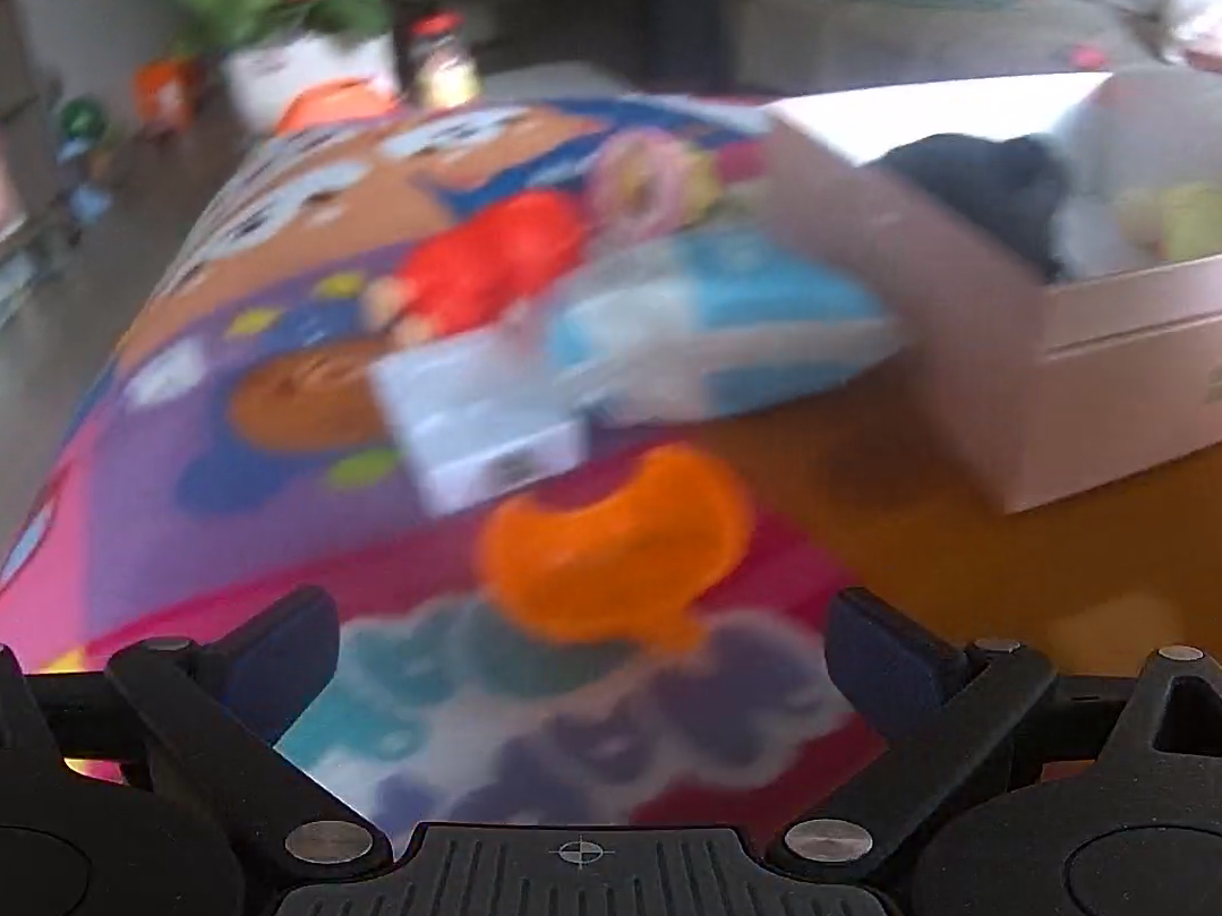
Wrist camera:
[request] Quick check: width of the red toy at (458,279) (millimeters)? Roughly is fine. Spell it out.
[reply] thirty-eight millimetres
[request] Tell me which of the orange toy at (621,565) and the jar at (445,79) sits nearer to the lens.
[reply] the orange toy
[request] I'm curious how long the red toy at (458,279) is. Use millimeters. Roughly is fine. Spell it out.
[reply] ninety-one millimetres
[request] I'd like the distance from the camera to the red toy at (458,279). Use millimeters. Roughly is fine. Spell it out.
[reply] three hundred six millimetres
